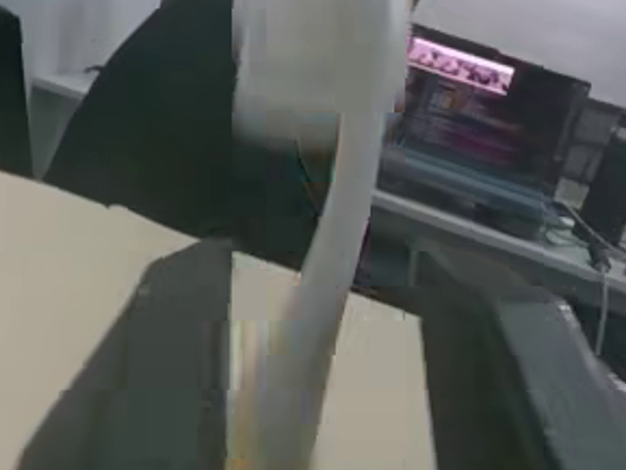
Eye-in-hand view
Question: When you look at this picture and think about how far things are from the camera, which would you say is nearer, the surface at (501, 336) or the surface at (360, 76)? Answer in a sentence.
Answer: The nearer to the camera, of the surface at (501, 336) and the surface at (360, 76), is the surface at (501, 336).

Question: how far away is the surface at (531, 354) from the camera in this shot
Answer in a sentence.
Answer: As far as I can tell, the surface at (531, 354) is 2.8 in from the camera.

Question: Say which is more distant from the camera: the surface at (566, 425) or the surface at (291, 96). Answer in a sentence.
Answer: Of the surface at (566, 425) and the surface at (291, 96), the one farther from the camera is the surface at (291, 96).

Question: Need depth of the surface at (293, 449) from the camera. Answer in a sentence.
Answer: The surface at (293, 449) appears at a camera distance of 3.9 in.

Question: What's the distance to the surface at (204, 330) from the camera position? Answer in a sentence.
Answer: Looking through the camera, the surface at (204, 330) is about 2.9 in away.

